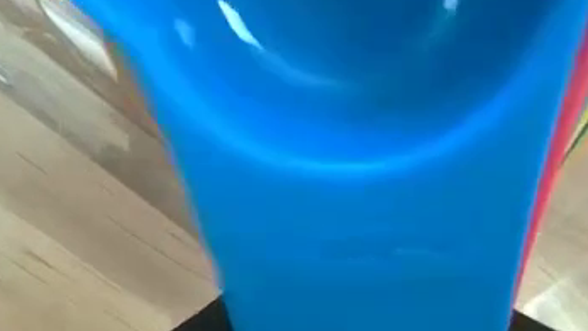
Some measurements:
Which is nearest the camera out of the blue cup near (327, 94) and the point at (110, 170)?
the blue cup near (327, 94)
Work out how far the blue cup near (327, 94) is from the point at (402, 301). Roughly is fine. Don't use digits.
three centimetres
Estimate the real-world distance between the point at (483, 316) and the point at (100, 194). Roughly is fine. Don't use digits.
eleven centimetres
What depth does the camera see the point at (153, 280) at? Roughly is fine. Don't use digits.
sixteen centimetres
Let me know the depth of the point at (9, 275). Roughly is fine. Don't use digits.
sixteen centimetres
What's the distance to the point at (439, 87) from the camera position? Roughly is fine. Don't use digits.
seven centimetres
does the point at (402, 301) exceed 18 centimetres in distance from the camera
no
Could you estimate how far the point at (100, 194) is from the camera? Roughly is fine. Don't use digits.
fifteen centimetres
